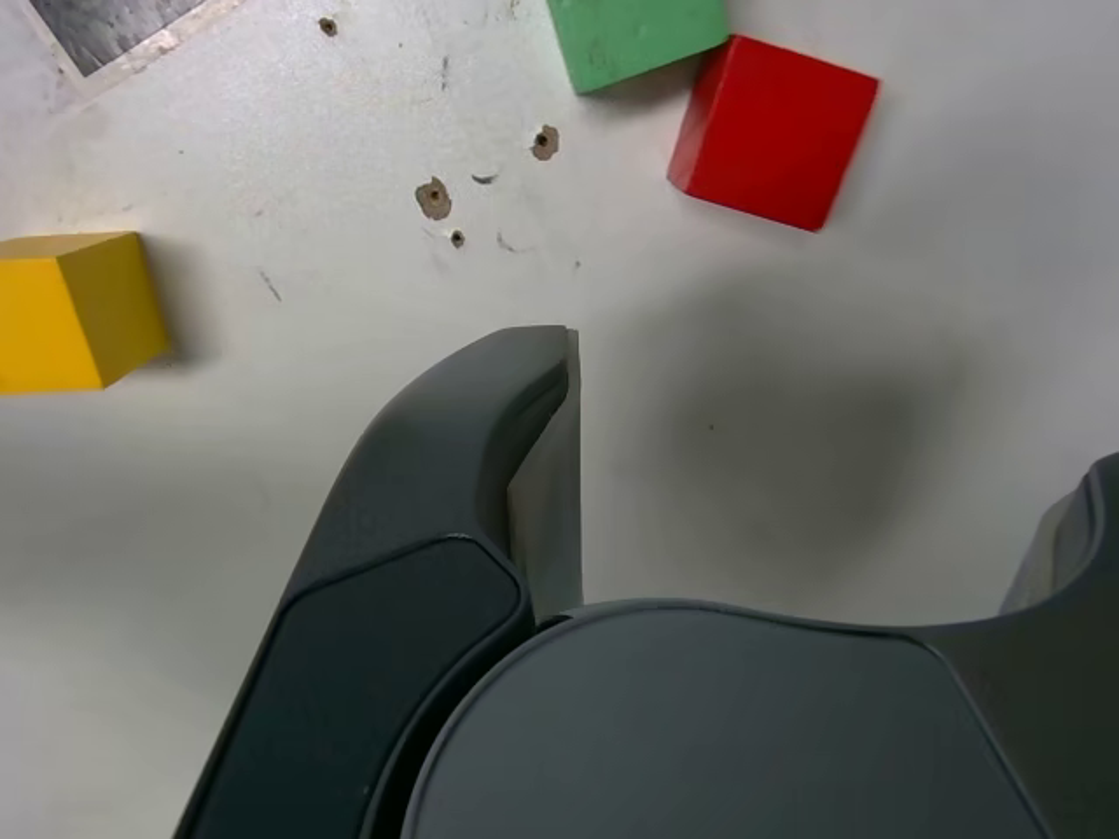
For a 10 cm opening, is the red cube narrow enough?
[1] Yes
[2] No
-> [1]
Please report the distance between the lens and the small yellow block near <79, 310>.
[1] 9.1 cm
[2] 42.8 cm
[3] 19.7 cm
-> [3]
